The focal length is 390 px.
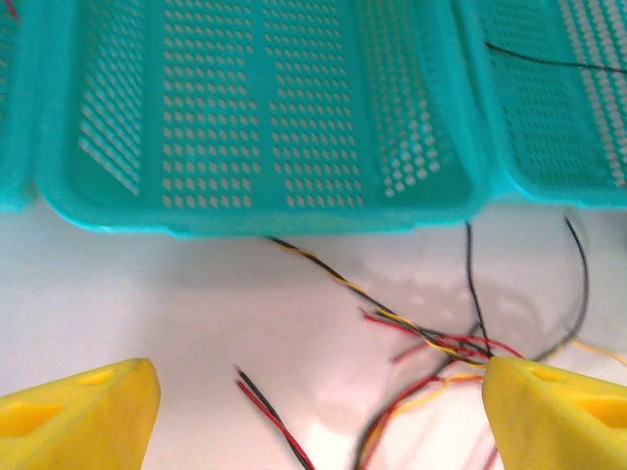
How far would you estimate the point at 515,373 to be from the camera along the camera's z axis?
81 millimetres

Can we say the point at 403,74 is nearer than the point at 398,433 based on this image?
No

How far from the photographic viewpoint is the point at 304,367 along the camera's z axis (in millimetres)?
294

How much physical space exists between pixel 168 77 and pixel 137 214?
0.606ft

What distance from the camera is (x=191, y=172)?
30.8cm

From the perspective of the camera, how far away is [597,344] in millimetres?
368

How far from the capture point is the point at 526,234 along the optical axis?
0.382m

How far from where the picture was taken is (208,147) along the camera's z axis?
12.50 inches

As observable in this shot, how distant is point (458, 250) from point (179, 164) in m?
0.256

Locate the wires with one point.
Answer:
[431,343]

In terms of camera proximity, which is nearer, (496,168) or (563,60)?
(496,168)

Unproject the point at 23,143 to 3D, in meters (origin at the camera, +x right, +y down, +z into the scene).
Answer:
(-0.142, -0.044, 0.186)

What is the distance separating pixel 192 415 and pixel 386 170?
0.245m

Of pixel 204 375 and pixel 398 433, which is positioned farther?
pixel 398 433

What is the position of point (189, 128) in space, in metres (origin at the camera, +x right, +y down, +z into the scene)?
(-0.103, -0.088, 0.319)

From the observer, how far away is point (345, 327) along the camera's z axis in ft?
1.018

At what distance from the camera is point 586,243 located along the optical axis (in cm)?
39.9

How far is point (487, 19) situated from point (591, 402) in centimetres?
50.1
